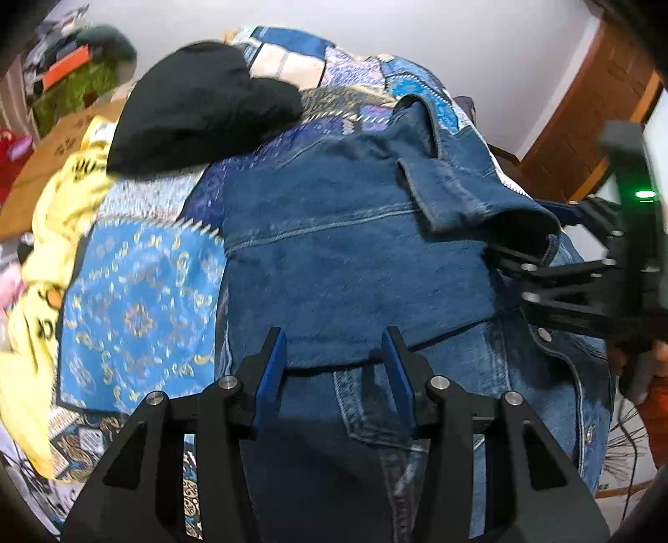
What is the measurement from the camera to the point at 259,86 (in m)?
0.255

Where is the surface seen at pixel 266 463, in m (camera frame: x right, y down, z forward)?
(-0.034, 0.099, 0.099)

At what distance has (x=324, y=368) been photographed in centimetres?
14.2

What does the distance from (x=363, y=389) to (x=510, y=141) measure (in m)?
2.369

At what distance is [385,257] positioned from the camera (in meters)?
0.172

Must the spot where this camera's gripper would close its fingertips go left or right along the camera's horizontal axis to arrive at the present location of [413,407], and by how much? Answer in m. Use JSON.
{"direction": "right", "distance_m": 0.025}

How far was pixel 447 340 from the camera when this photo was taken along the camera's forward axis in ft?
0.485

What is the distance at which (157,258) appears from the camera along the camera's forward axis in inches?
7.67

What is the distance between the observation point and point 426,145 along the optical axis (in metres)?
0.241

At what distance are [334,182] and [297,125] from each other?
0.514 feet

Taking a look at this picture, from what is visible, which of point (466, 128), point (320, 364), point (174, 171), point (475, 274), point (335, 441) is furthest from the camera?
point (466, 128)

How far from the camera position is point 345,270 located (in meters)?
0.167

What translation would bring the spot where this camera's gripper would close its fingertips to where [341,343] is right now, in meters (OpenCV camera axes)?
(0.004, 0.009, 0.017)

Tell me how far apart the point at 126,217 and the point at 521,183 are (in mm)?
2314

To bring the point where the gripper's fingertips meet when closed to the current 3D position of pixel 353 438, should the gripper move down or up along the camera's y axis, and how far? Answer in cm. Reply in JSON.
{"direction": "down", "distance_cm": 4.8}

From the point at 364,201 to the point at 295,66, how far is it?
0.491m

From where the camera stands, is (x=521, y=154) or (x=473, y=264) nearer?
(x=473, y=264)

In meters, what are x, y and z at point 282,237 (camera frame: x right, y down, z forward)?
(-0.038, -0.023, 0.183)

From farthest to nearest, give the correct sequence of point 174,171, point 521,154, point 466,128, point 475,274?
1. point 521,154
2. point 466,128
3. point 174,171
4. point 475,274

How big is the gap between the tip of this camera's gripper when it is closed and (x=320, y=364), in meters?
0.024

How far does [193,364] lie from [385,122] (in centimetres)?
36.3

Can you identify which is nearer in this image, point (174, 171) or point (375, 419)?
point (375, 419)

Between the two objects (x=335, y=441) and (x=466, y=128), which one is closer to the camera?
(x=335, y=441)

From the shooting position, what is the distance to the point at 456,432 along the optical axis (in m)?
0.053

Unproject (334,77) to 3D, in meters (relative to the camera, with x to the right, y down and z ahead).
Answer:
(0.000, -0.467, 0.497)

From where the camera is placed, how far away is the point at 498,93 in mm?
1212

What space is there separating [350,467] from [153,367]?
190mm
